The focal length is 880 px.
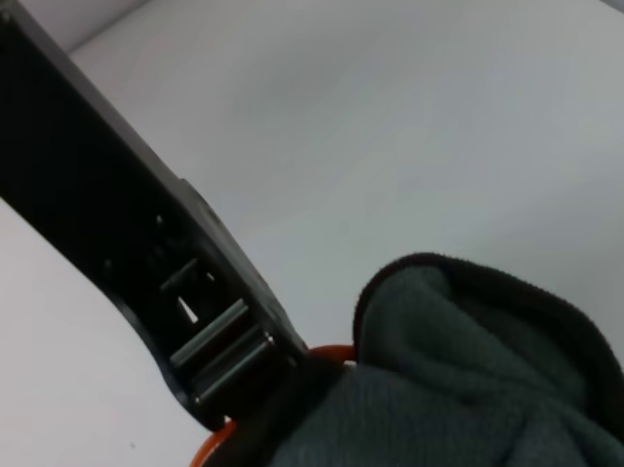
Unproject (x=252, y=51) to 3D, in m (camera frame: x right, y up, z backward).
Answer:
(-0.028, 0.086, -0.420)

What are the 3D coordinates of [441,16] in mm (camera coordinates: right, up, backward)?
(58, 98, -401)

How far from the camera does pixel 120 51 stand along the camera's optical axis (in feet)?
1.434

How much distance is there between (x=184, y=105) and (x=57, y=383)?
14.7 cm

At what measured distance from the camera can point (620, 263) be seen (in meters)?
0.313

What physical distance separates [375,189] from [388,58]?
0.229ft

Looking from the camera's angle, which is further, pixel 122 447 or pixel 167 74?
pixel 167 74

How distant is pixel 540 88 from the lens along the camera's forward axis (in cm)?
36.5

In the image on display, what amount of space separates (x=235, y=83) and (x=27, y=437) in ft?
0.608

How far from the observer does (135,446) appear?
307mm

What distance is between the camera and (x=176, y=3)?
0.446 metres

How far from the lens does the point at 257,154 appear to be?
385 millimetres

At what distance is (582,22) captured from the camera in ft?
1.243

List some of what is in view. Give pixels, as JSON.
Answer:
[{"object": "towel", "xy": [462, 457]}]

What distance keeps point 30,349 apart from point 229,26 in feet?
0.613

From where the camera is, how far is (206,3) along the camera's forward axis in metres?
0.442
